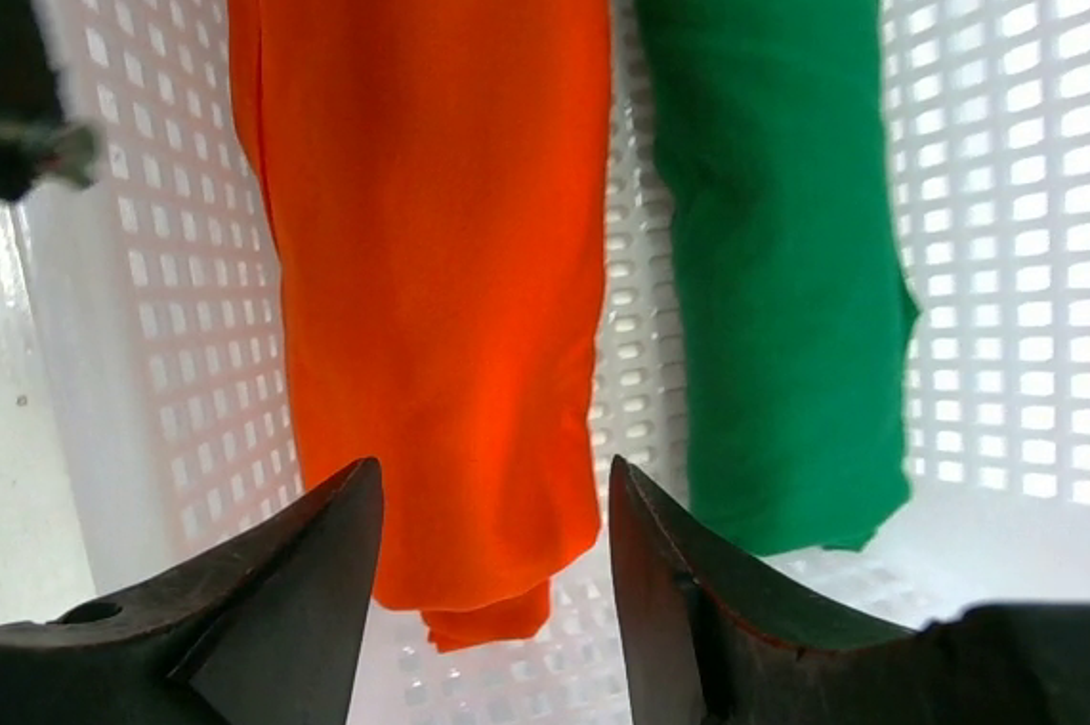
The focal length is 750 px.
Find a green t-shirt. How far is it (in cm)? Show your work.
Position in the image: (772, 218)
Edge pixels: (672, 245), (894, 229)
Apparent span = √((894 - 672)² + (245 - 229)²) = 223 px
Physical span ≈ 5.2 cm
Depth = focal length · physical span / apparent span = 750 · 5.2 / 223 = 17.5 cm
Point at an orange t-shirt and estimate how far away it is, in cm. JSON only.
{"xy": [419, 218], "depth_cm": 16.4}
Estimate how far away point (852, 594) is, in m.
0.222
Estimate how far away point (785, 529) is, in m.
0.179
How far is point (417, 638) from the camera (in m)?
0.251
